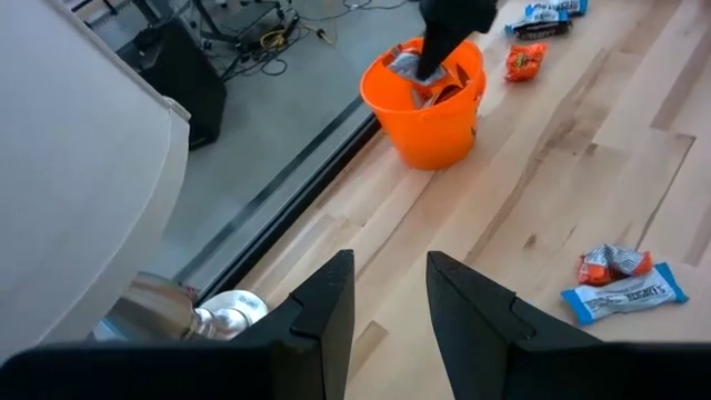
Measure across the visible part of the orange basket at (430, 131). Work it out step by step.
Real size ≈ 12.2 cm
Edges: (376, 115), (481, 100)
Apparent size = √((481 − 376)² + (115 − 100)²) = 106 px
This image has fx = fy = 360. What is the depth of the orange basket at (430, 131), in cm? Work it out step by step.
Depth = focal length × real size ÷ apparent size = 360 × 12.2 ÷ 106 = 41.4 cm
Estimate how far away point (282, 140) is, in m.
2.115
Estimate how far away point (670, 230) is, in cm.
33.8
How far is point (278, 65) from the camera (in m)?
2.663
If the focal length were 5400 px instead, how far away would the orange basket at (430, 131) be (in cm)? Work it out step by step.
Depth = focal length × real size ÷ apparent size = 5400 × 12.2 ÷ 106 = 621.5 cm
